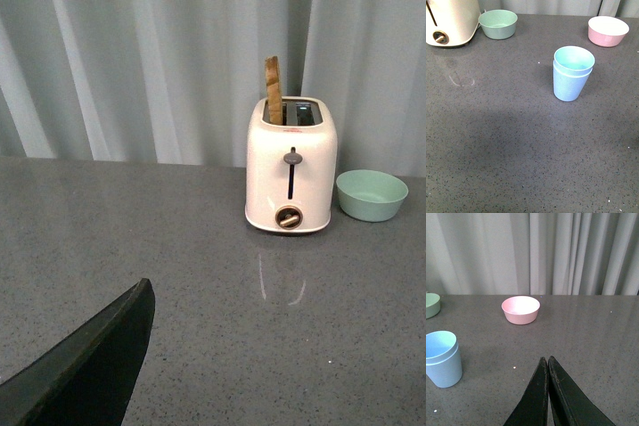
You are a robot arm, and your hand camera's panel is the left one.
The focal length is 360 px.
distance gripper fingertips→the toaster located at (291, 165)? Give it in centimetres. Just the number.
38.3

